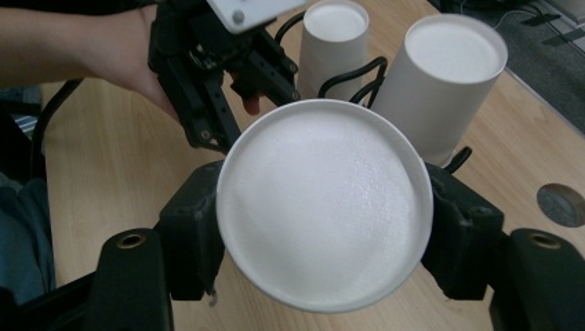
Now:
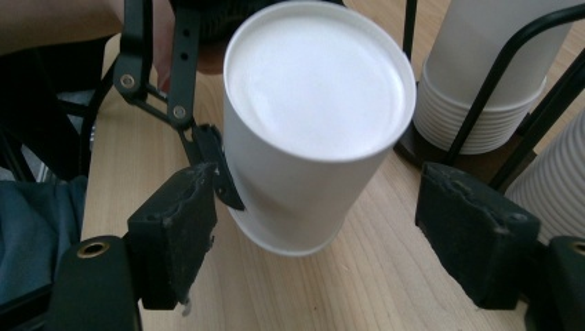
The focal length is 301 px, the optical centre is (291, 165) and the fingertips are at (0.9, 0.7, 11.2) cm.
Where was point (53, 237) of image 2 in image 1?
[30, 235]
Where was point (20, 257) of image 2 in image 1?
[10, 253]
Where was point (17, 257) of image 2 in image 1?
[8, 254]
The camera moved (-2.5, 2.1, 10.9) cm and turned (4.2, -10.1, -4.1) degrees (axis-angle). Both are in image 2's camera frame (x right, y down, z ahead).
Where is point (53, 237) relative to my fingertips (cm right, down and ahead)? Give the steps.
Same point in image 1: (30, 235)
Lens distortion: small
With the camera's turn undone = (30, 235) rotated by (-4.2, 10.1, 4.1) degrees = (104, 233)
Disparity in x = 104 − 53 = 51 px
Pixels from centre = 104 − 291 = -187 px
Depth = (focal length × move right − pixels from centre × move ahead) ÷ disparity = (301 × (-2.5) − (-187) × 10.9) ÷ 51 = (-752.5 − (-2038.3)) ÷ 51 = 1285.8 ÷ 51 = 25.2 cm
Right of the camera ≈ -20.2 cm
Down from the camera ≈ 6.2 cm
From the fingertips = (right, down, depth) − fingertips = (-20.2, 6.2, 25.2) − (0.9, 0.7, 11.2) = (-21.1, 5.5, 14.0) cm
Between the fingers? no
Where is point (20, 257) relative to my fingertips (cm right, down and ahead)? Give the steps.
Same point in image 1: (10, 253)
Lens distortion: small
With the camera's turn undone = (10, 253) rotated by (-4.2, 10.1, 4.1) degrees = (86, 248)
Disparity in x = 86 − 20 = 66 px
Pixels from centre = 86 − 291 = -205 px
Depth = (focal length × move right − pixels from centre × move ahead) ÷ disparity = (301 × (-2.5) − (-205) × 10.9) ÷ 66 = (-752.5 − (-2234.5)) ÷ 66 = 1482 ÷ 66 = 22.5 cm
Right of the camera ≈ -20.5 cm
Down from the camera ≈ 6.9 cm
From the fingertips = (right, down, depth) − fingertips = (-20.5, 6.9, 22.5) − (0.9, 0.7, 11.2) = (-21.4, 6.2, 11.3) cm
Between the fingers? no
